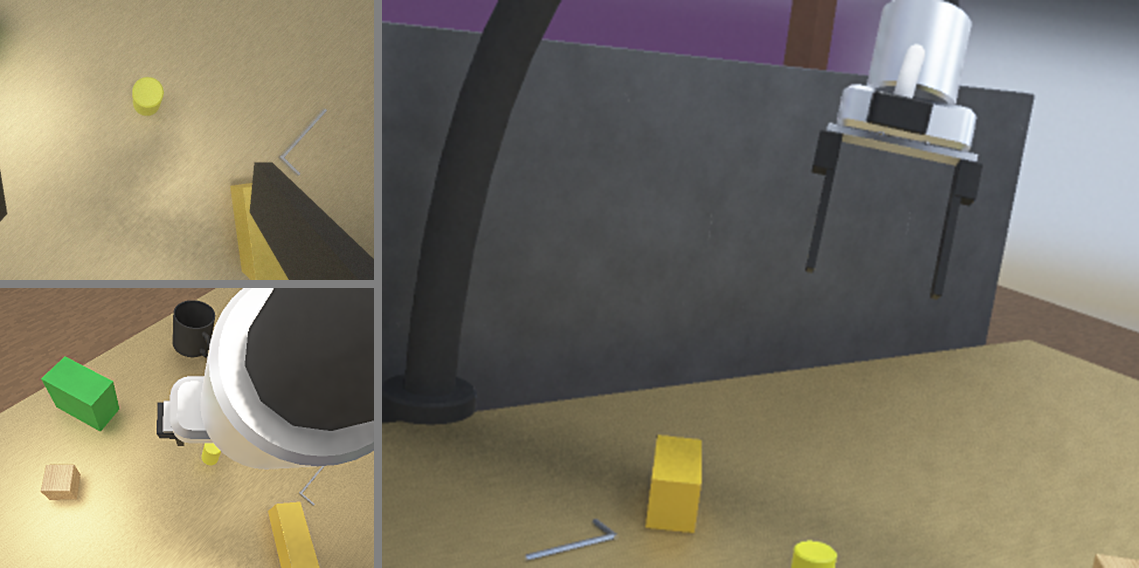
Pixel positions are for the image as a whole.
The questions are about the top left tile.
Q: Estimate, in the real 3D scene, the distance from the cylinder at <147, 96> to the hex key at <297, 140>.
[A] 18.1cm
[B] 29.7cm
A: A
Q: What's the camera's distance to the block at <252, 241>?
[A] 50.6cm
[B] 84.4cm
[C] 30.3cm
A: C
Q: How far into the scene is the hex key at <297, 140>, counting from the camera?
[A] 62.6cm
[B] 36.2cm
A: B
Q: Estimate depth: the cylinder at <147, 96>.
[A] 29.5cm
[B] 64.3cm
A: A
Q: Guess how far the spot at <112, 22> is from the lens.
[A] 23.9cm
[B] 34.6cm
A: B
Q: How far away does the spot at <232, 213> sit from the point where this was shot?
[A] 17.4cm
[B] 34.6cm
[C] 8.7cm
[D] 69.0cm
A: B
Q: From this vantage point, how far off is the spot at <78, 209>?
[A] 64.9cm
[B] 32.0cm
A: B
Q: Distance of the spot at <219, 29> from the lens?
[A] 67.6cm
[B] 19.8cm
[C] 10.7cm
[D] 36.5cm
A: D
